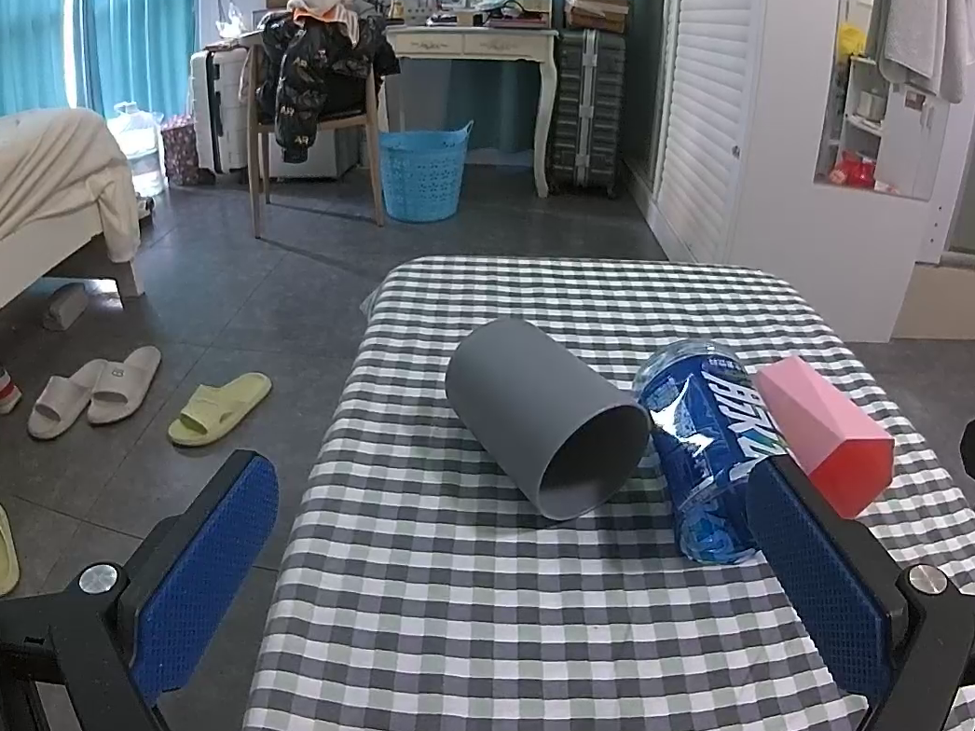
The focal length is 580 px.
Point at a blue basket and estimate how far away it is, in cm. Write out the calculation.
Location: (425, 173)
Endpoints: (381, 178), (463, 171)
Size in pixels = sqrt((463 - 381)**2 + (178 - 171)**2) = 82 px
Actual size ~ 29.6 cm
Distance = focal length * actual size / size in pixels = 580 * 29.6 / 82 = 209.4 cm
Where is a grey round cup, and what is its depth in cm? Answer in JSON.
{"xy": [547, 417], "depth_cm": 25.9}
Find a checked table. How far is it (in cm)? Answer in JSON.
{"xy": [511, 661], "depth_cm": 20.4}
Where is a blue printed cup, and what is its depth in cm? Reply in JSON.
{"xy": [705, 449], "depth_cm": 24.0}
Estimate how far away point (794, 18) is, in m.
1.050
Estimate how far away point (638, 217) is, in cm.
224.6
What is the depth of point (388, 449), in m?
0.317
